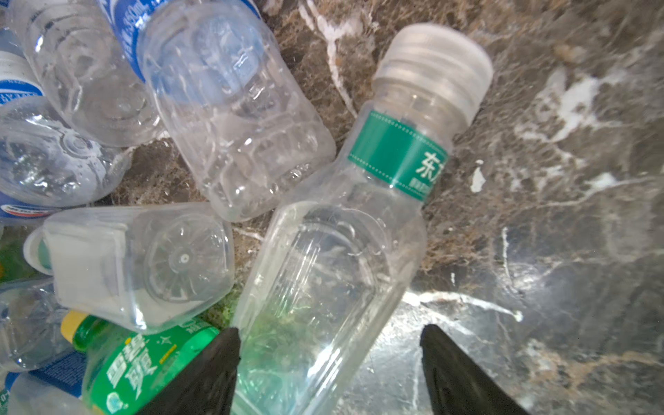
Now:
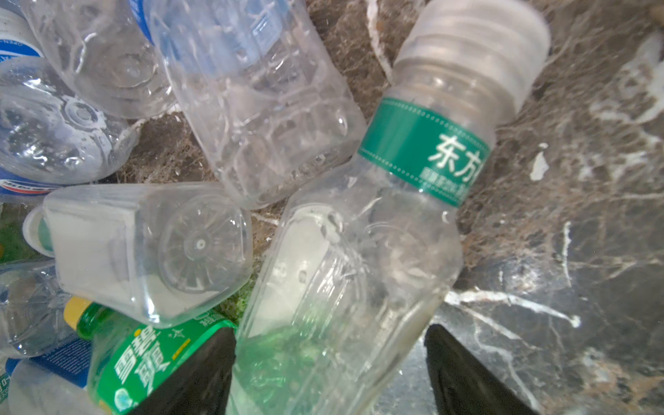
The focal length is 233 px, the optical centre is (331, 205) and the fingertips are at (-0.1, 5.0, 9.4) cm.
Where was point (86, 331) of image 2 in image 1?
[82, 344]
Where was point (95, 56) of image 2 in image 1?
[90, 95]
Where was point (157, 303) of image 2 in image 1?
[144, 312]
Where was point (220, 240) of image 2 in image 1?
[203, 254]
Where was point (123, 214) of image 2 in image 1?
[114, 234]
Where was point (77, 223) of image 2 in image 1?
[74, 243]
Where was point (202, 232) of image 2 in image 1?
[185, 247]
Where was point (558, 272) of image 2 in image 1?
[500, 272]
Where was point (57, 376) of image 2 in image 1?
[55, 388]
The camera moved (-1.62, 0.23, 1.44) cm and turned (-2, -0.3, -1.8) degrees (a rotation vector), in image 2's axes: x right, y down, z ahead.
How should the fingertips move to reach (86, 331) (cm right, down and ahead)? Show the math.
Same point in image 1: (82, 344)
Lens distortion: small
With the camera's turn undone = (82, 344) rotated by (2, 0.3, 1.8) degrees = (85, 325)
Disparity in y = 325 - 331 = -6 px, too small to triangulate
Depth ≈ 14.3 cm
Right of the camera ≈ -15.1 cm
Down from the camera ≈ 7.3 cm
From the fingertips = (right, down, depth) - fingertips = (-15.1, 7.3, 14.3) - (-0.1, 5.0, 9.4) = (-15.0, 2.3, 4.9) cm
Between the fingers? no
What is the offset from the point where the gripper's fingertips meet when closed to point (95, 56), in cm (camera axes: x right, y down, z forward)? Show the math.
Same point in image 1: (90, 95)
Lens distortion: small
With the camera's turn undone = (90, 95) rotated by (2, 0.3, 1.8) degrees = (92, 78)
Disparity in y = 78 - 56 = 22 px
Pixels from centre = 78 - 205 = -127 px
Depth = (focal length * move down - pixels from centre * move ahead) / disparity = (233 * 0.23 - (-127) * 1.44) / 22 = (53.59 - (-182.88)) / 22 = 236.47 / 22 = 10.7 cm
Right of the camera ≈ -10.9 cm
Down from the camera ≈ -6.4 cm
From the fingertips = (right, down, depth) - fingertips = (-10.9, -6.4, 10.7) - (-0.1, 5.0, 9.4) = (-10.8, -11.4, 1.3) cm
Between the fingers? no
